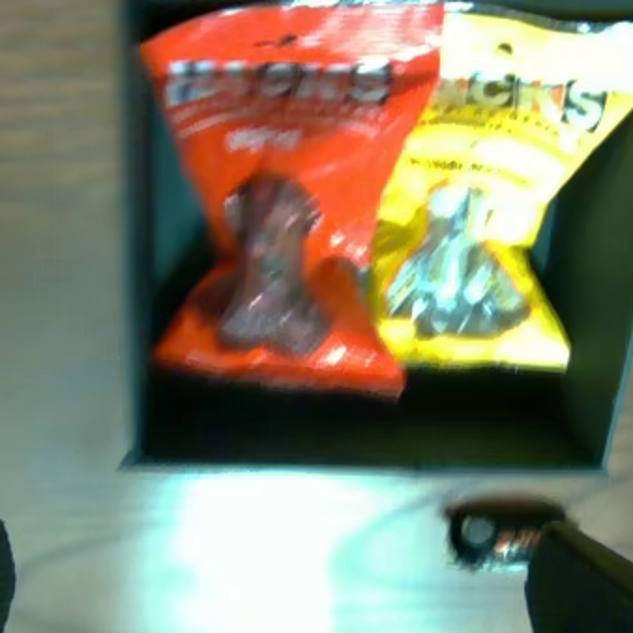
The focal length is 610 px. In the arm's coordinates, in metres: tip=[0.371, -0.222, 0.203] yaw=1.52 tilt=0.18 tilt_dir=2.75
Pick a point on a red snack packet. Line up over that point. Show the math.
Red snack packet: pixel (294, 85)
Spot straight below the gripper: (239, 313)
Gap right in the image ≈ 0.021 m
Gap up in the image ≈ 0.085 m
Image right, in the arm's axes = (cos(yaw), sin(yaw)) = (cos(1.52), sin(1.52)) = (0.051, 0.999)
Image up, in the arm's axes = (-sin(yaw), cos(yaw)) = (-0.999, 0.051)
Move = gap right · image right + gap up · image up = 0.021 · (0.051, 0.999) + 0.085 · (-0.999, 0.051) = (-0.084, 0.025) m
Goal = tip + move = (0.371, -0.222) + (-0.084, 0.025) = (0.287, -0.197) m
Length of the move = √((-0.084)² + 0.025²) = 0.088 m
Already lined up (within 0.02 m)? 0.088 ≥ 0.02, so no
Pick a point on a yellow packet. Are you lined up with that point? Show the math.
Yellow packet: pixel (545, 77)
Spot straight below the gripper: (239, 313)
Gap right in the image ≈ 0.115 m
Gap up in the image ≈ 0.090 m
Image right, in the arm's axes = (cos(yaw), sin(yaw)) = (cos(1.52), sin(1.52)) = (0.051, 0.999)
Image up, in the arm's axes = (-sin(yaw), cos(yaw)) = (-0.999, 0.051)
Move = gap right · image right + gap up · image up = 0.115 · (0.051, 0.999) + 0.090 · (-0.999, 0.051) = (-0.084, 0.119) m
Goal = tip + move = (0.371, -0.222) + (-0.084, 0.119) = (0.287, -0.103) m
Length of the move = √((-0.084)² + 0.119²) = 0.146 m
Lined up (within 0.02 m)? 0.146 ≥ 0.02, so no
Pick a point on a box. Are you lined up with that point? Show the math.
Box: pixel (504, 420)
Spot straight below the gripper: (239, 313)
Gap right in the image ≈ 0.125 m
Gap up in the image ≈ -0.059 m
Image right, in the arm's axes = (cos(yaw), sin(yaw)) = (cos(1.52), sin(1.52)) = (0.051, 0.999)
Image up, in the arm's axes = (-sin(yaw), cos(yaw)) = (-0.999, 0.051)
Move = gap right · image right + gap up · image up = 0.125 · (0.051, 0.999) + (-0.059) · (-0.999, 0.051) = (0.065, 0.122) m
Goal = tip + move = (0.371, -0.222) + (0.065, 0.122) = (0.436, -0.100) m
Length of the move = √(0.065² + 0.122²) = 0.138 m
Lined up (within 0.02 m)? 0.138 ≥ 0.02, so no
